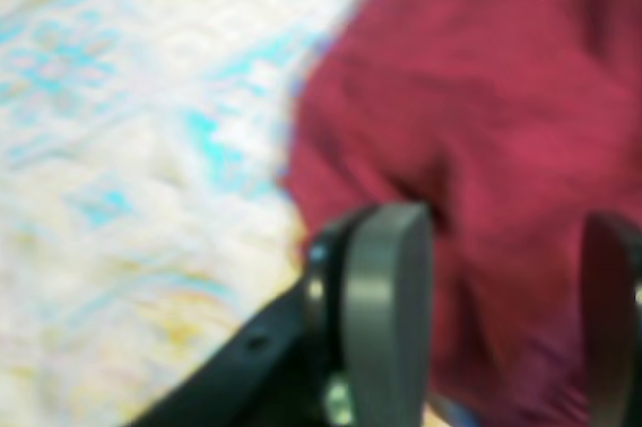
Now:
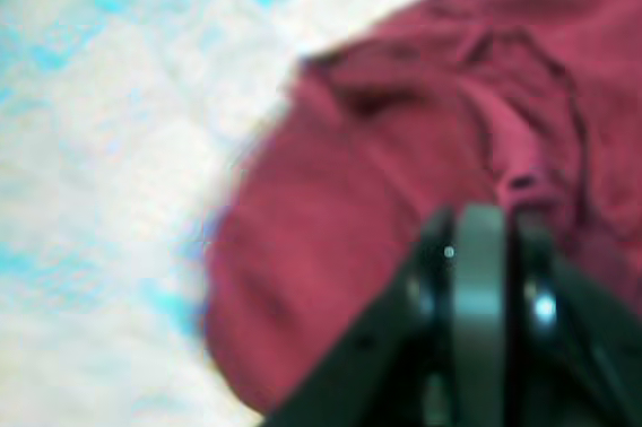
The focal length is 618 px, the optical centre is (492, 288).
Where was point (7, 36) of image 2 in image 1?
out of view
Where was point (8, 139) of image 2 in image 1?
out of view
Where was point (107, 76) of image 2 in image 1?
out of view
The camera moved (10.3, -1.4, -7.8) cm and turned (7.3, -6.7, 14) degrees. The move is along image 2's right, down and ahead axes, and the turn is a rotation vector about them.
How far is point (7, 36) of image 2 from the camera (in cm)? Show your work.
Match in image 1: out of view, so can't triangulate
Depth: about 58.9 cm
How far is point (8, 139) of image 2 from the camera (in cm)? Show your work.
Match in image 1: out of view, so can't triangulate
Depth: about 50.6 cm
